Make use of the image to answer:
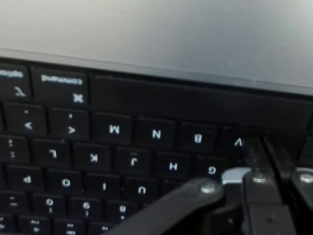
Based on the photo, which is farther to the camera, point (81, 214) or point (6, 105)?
point (81, 214)

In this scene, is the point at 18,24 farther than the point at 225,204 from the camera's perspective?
Yes

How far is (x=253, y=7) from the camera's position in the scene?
0.130 meters

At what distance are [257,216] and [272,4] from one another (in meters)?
0.077

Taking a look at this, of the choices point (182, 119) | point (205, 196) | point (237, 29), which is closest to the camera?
point (205, 196)

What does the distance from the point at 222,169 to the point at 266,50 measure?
0.208ft

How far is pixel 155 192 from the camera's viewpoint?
187mm

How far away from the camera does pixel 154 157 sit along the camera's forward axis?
0.175 meters

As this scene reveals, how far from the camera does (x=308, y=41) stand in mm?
135

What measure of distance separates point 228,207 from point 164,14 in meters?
0.073

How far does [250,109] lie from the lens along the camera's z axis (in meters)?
0.154

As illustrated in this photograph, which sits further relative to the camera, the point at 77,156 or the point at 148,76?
the point at 77,156

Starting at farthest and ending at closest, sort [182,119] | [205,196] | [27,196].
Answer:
[27,196]
[182,119]
[205,196]

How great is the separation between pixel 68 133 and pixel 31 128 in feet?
0.053

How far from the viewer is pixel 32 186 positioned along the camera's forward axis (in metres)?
0.191

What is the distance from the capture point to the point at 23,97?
161mm

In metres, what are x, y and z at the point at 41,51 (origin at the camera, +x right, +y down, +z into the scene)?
(-0.044, -0.026, 0.149)

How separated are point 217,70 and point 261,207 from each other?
6.4 centimetres

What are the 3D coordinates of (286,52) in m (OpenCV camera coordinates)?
(0.051, -0.026, 0.139)

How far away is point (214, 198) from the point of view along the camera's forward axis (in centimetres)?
11.7

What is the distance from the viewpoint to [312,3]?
0.127 meters

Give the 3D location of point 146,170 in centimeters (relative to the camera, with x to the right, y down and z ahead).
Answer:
(-0.5, 2.6, 17.9)
